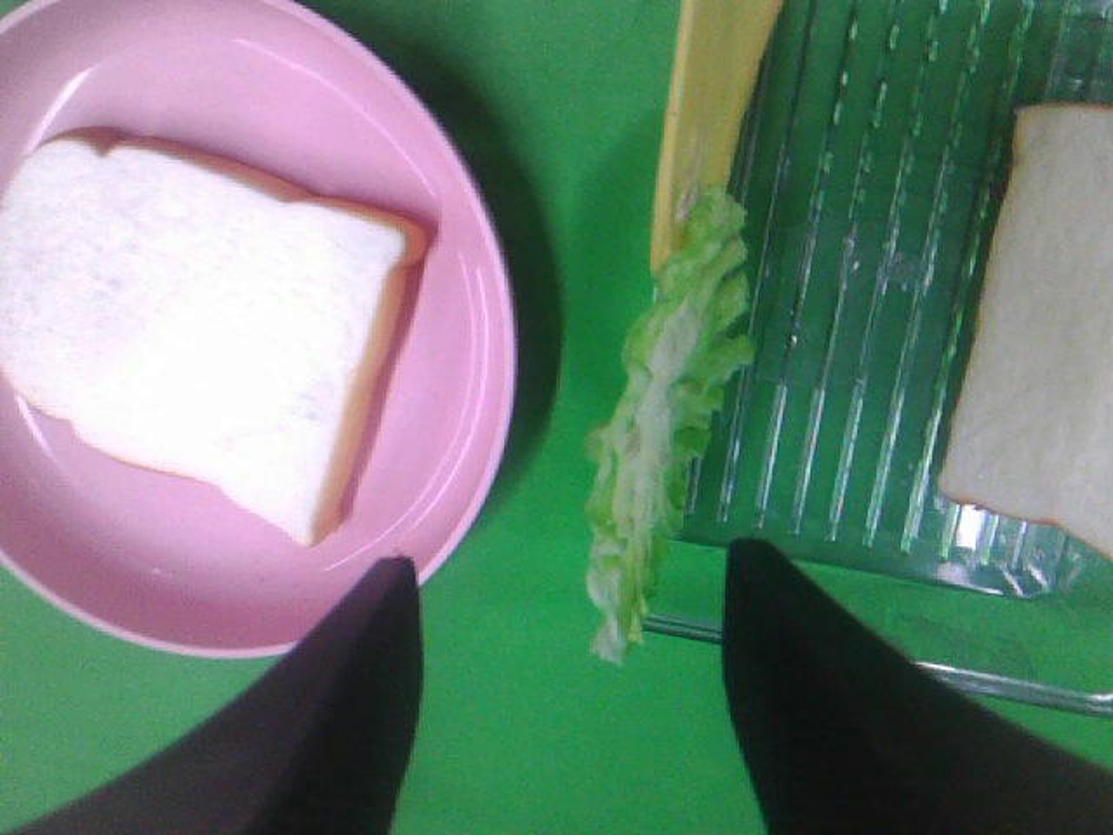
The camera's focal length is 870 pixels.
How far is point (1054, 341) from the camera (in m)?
0.22
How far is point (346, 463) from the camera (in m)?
0.28
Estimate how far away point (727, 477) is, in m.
0.28
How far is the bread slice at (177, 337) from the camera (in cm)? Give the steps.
Actual size ≈ 10.2 cm
Edge pixels: (135, 463), (235, 164)
Size in the image = √((235 - 135)² + (463 - 164)²) = 315 px
Depth = focal length × actual size / size in the image = 870 × 10.2 / 315 = 28.2 cm
